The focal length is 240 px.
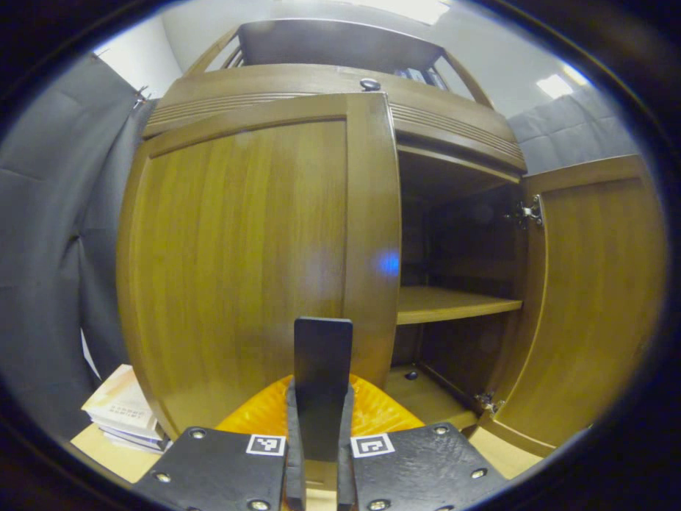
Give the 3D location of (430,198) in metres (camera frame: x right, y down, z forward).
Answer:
(0.220, -0.156, 0.530)

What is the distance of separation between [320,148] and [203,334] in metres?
0.211

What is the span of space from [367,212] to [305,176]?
0.059 meters

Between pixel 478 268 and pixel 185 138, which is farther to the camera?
pixel 478 268

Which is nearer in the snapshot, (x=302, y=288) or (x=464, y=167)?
(x=302, y=288)

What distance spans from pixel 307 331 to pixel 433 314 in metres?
0.224

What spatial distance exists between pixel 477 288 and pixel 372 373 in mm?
381

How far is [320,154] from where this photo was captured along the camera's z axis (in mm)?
173

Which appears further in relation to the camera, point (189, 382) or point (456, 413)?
point (456, 413)

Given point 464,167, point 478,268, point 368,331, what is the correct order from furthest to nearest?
1. point 478,268
2. point 464,167
3. point 368,331

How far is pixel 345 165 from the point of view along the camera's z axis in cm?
17.1

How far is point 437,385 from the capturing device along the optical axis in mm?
492

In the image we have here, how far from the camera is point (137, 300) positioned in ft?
0.589

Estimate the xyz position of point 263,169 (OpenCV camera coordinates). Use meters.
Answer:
(-0.063, -0.082, 0.177)

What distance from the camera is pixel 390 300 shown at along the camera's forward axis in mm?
158

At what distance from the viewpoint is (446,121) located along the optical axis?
27.1 cm

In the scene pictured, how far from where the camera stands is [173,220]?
181 mm

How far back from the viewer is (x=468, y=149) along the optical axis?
274mm

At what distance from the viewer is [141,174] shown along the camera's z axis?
0.594ft

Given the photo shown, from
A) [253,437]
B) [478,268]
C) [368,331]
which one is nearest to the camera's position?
[253,437]

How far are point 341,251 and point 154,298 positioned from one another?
0.193 meters

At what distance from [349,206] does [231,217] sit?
0.098 metres

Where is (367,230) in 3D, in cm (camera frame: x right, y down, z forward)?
(1.9, -2.0, 16.5)
